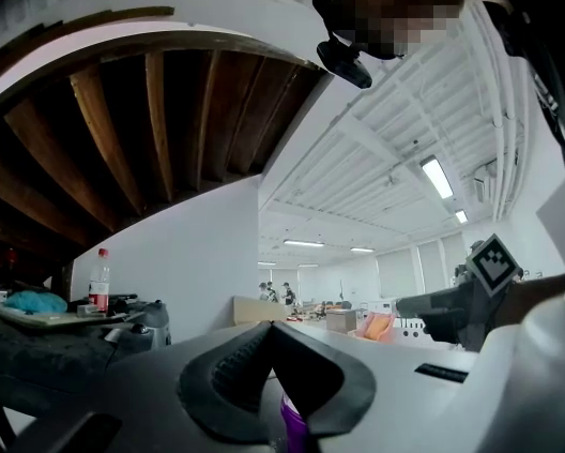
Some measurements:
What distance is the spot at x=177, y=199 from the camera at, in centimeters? approximately 127.8 cm
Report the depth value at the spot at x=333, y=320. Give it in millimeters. approximately 4085 mm
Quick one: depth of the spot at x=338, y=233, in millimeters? approximately 4204 mm
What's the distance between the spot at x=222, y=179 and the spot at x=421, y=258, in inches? approximately 238.6 in
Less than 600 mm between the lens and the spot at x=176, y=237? nope
